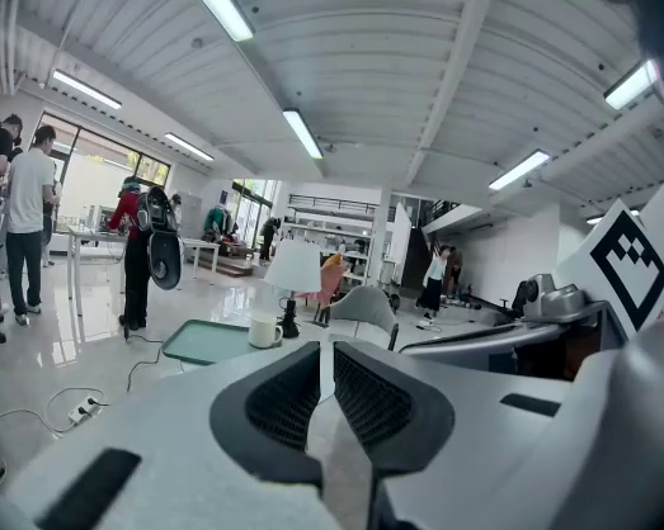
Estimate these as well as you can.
Between the surface at (442, 197) and the surface at (179, 122), the one closer to the camera is the surface at (179, 122).
The surface at (307, 175) lies at roughly 436 centimetres from the camera.
Of the surface at (377, 109) and the surface at (208, 304), the more remote from the camera is the surface at (208, 304).
The depth of the surface at (168, 316) is 173 centimetres.
The z-distance from the camera to the surface at (230, 133) is 288 centimetres.
